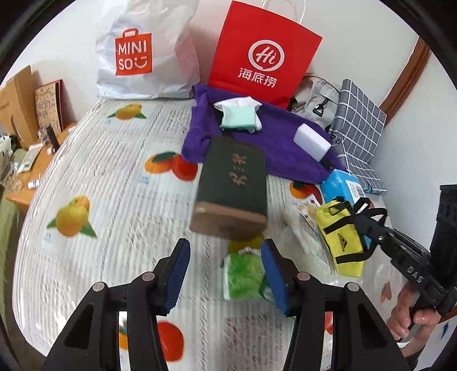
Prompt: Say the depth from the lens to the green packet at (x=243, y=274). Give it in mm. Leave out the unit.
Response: 176

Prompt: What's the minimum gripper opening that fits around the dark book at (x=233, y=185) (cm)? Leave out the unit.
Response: 7.6

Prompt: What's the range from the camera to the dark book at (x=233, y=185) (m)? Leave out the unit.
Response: 0.189

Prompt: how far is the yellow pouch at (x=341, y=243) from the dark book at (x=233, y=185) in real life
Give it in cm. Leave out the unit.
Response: 16.7

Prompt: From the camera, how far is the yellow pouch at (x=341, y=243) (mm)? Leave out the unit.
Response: 195

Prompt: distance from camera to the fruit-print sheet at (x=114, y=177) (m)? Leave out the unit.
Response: 0.220

